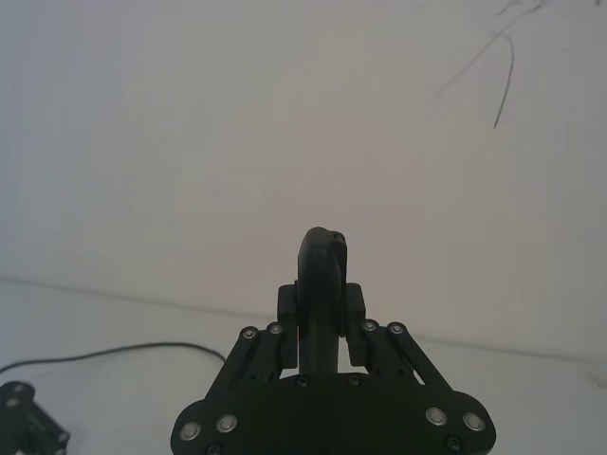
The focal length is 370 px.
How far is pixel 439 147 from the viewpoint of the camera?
1.647ft

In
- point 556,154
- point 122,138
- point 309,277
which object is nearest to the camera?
point 309,277

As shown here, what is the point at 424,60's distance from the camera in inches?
18.73

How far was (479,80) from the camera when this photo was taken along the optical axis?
47.4 centimetres

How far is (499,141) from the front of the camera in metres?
0.49

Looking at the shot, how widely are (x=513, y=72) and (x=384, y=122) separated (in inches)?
6.66

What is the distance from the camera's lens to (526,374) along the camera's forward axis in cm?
48.4

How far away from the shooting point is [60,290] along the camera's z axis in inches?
25.93

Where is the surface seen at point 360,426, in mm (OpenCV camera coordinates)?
(15, 53, 98)

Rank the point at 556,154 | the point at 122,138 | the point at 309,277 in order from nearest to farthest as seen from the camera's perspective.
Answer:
the point at 309,277 → the point at 556,154 → the point at 122,138

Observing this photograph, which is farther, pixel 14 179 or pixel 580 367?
pixel 14 179

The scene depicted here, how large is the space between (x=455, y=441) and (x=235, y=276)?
1.785 ft

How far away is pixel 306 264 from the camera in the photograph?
155 millimetres

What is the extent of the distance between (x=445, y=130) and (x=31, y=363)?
613 millimetres

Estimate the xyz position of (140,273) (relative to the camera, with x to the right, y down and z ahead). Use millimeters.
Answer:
(-289, 81, 653)

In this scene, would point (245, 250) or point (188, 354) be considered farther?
point (245, 250)

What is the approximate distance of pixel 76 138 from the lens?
0.58 metres

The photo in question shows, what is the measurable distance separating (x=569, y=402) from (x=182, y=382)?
46.3cm

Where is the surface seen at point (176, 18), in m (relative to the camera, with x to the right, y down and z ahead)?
(-0.173, -0.282, 0.498)

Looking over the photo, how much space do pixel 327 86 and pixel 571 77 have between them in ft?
1.00

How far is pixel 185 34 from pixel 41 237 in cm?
44.4

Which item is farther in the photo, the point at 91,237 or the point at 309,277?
the point at 91,237

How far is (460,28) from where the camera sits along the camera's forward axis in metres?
0.46
